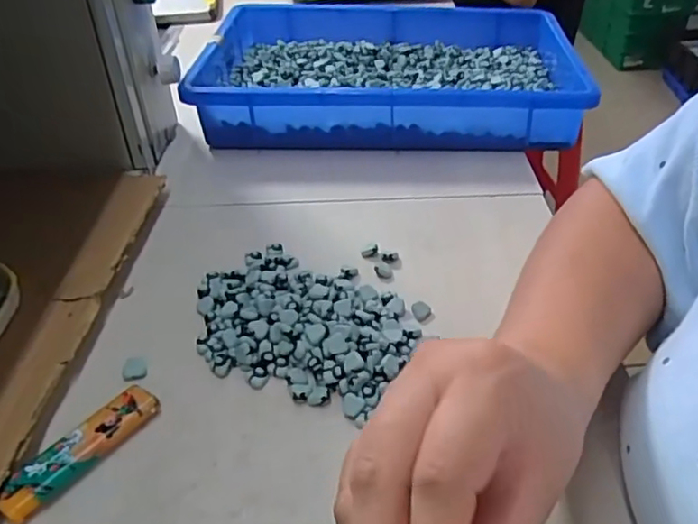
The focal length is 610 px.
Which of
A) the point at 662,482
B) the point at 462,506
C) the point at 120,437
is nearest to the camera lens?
the point at 462,506

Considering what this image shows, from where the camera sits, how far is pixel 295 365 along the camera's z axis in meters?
0.364

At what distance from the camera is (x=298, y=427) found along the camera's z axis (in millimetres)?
338

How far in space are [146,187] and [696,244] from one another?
39.8 cm

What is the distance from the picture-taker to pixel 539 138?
547 mm

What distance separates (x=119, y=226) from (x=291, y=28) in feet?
1.202

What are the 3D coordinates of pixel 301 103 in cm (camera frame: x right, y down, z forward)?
(-3.9, -13.8, 53.0)

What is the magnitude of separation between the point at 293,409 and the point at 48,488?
11.7cm

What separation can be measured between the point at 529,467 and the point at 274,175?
0.397m

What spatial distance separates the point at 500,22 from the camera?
2.324 feet

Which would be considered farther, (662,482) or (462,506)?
(662,482)

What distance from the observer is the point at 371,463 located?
179 millimetres

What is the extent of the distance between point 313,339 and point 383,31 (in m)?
0.469

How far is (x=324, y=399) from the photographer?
343 millimetres

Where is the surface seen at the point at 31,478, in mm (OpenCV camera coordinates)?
(-146, 100, 313)

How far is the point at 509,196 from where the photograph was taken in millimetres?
504

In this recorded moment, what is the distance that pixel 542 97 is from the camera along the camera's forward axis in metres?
0.514

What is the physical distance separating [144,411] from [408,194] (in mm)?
266

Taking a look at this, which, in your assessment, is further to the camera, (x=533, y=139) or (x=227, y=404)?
(x=533, y=139)

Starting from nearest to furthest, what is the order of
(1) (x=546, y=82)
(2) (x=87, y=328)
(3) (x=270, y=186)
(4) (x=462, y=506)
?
(4) (x=462, y=506), (2) (x=87, y=328), (3) (x=270, y=186), (1) (x=546, y=82)

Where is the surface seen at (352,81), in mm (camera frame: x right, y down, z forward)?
(5, -200, 669)

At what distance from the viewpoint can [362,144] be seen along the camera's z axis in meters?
0.569

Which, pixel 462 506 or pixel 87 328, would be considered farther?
pixel 87 328
